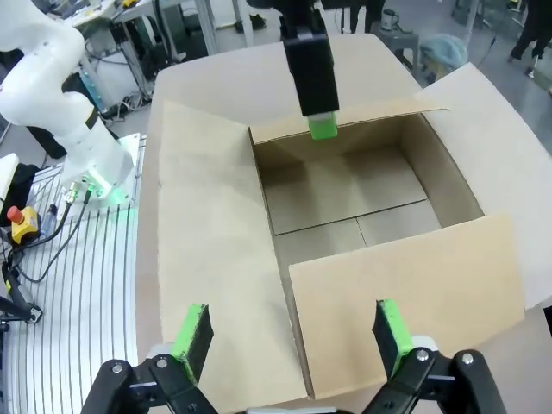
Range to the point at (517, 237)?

271 mm

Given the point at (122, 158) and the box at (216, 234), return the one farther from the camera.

The point at (122, 158)

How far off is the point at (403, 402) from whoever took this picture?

74 mm

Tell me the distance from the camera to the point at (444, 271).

251 mm

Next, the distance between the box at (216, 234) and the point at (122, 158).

541 mm

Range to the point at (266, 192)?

476 mm

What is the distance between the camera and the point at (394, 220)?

432 mm

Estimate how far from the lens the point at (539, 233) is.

254 mm

